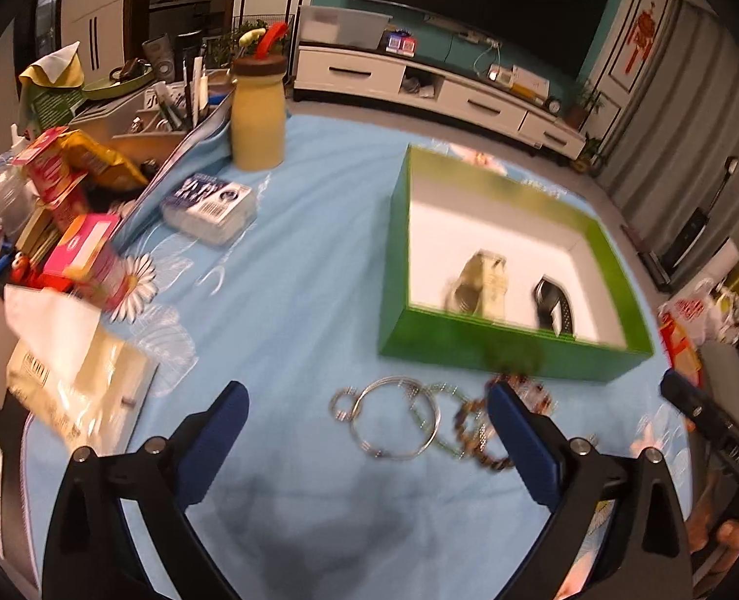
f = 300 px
Question: Is there a yellow bottle in this image? Yes or no?
Answer: Yes

Question: Is the small printed pack near (x=211, y=208) less than 300 mm out from the lens? Yes or no?
Answer: Yes

Question: what is distance of the pale cream watch to the camera
Tell me briefly.
Answer: I'd say 216 mm.

Question: Camera-to-spot at (x=420, y=479) range? Tell me briefly.
Answer: Looks like 175 mm.

Question: For the log: distance between the spot at (x=332, y=68) and the spot at (x=271, y=293)? Tell me briefly.
Answer: Looks like 1653 mm.

Question: Work out how far the black watch is from the camera's viewpoint. Tell me briefly.
Answer: 277 mm.

